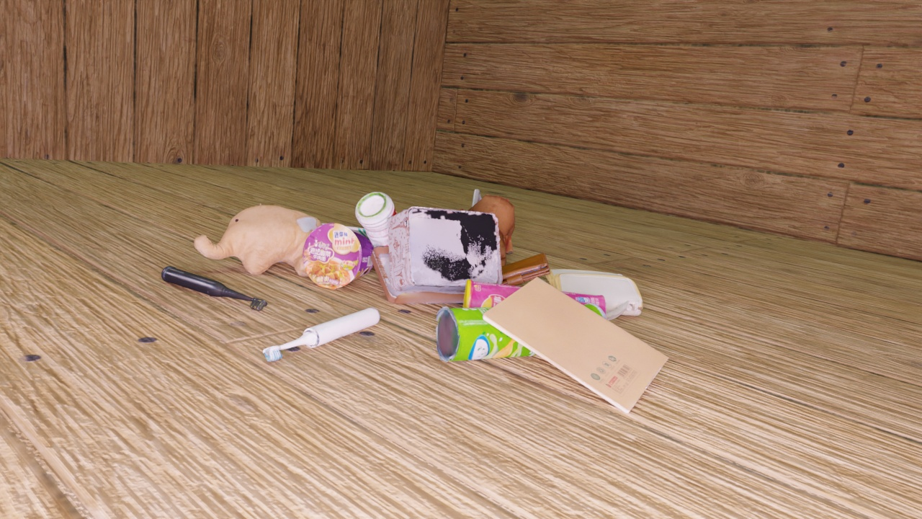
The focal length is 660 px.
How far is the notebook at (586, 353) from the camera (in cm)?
83.8
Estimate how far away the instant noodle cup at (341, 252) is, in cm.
116.5
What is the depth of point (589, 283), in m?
1.14
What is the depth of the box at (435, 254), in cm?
112.9
